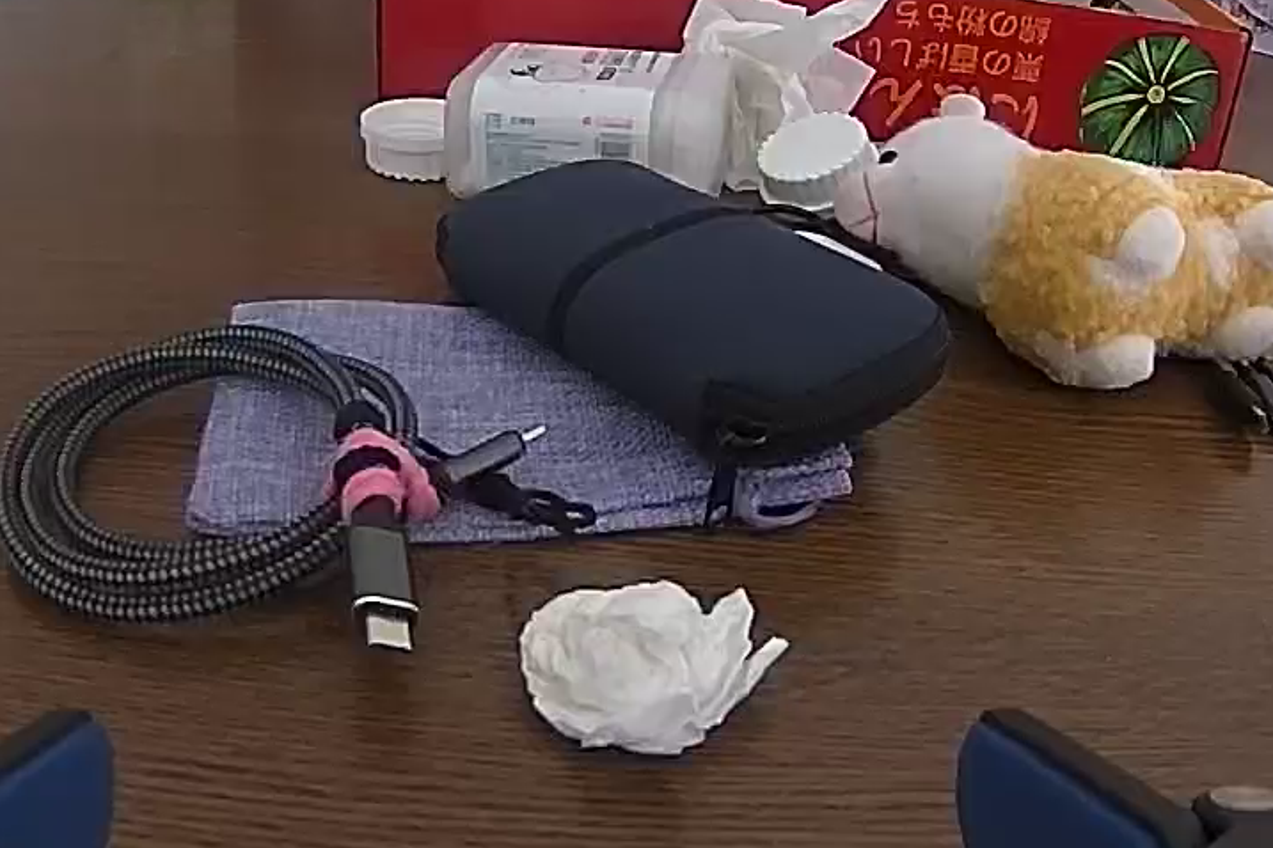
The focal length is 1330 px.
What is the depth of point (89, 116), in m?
0.482
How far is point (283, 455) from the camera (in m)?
0.288
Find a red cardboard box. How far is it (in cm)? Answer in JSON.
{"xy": [1078, 43], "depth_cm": 44.5}
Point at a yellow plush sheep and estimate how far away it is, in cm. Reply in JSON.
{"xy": [1098, 268], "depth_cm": 31.5}
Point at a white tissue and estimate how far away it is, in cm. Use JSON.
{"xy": [634, 667], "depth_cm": 22.5}
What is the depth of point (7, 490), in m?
0.264
